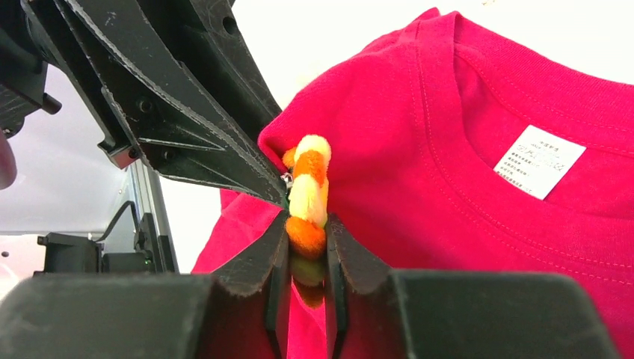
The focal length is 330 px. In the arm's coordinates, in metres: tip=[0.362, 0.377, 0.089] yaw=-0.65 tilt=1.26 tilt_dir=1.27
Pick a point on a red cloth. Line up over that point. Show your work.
Red cloth: at (421, 108)
Where the gripper would land: (357, 224)
Error right in the image: about 0.040 m
Error up in the image: about 0.054 m
Image right, in the arm's axes = (cos(yaw), sin(yaw)) = (cos(-0.65), sin(-0.65)) = (0.796, -0.605)
Image up, in the arm's axes = (-sin(yaw), cos(yaw)) = (0.605, 0.796)
Move = error right * image right + error up * image up = 0.040 * (0.796, -0.605) + 0.054 * (0.605, 0.796) = (0.065, 0.019) m
Target = tip + move = (0.362, 0.377) + (0.065, 0.019) = (0.427, 0.396) m
Length of the move = sqrt(0.065^2 + 0.019^2) = 0.068 m
Lined up already (within 0.02 m)? 0.068 >= 0.02, so no
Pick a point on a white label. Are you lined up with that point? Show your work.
White label: at (540, 157)
Where the gripper would land: (357, 224)
Error right in the image: about 0.079 m
Error up in the image: about 0.028 m
Image right, in the arm's axes = (cos(yaw), sin(yaw)) = (cos(-0.65), sin(-0.65)) = (0.796, -0.605)
Image up, in the arm's axes = (-sin(yaw), cos(yaw)) = (0.605, 0.796)
Move = error right * image right + error up * image up = 0.079 * (0.796, -0.605) + 0.028 * (0.605, 0.796) = (0.080, -0.026) m
Target = tip + move = (0.362, 0.377) + (0.080, -0.026) = (0.442, 0.351) m
Length of the move = sqrt(0.080^2 + (-0.026)^2) = 0.084 m
Lined up (within 0.02 m)? 0.084 >= 0.02, so no
